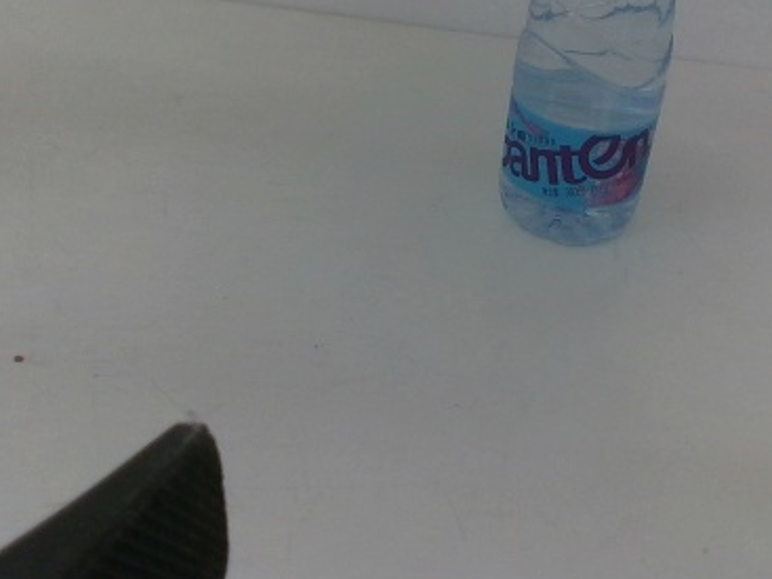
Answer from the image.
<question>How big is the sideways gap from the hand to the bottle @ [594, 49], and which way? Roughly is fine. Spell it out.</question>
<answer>Forty-six millimetres to the right.</answer>
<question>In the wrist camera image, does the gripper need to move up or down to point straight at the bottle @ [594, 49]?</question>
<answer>Up.</answer>
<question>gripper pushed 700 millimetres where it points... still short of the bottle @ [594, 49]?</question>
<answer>No.</answer>
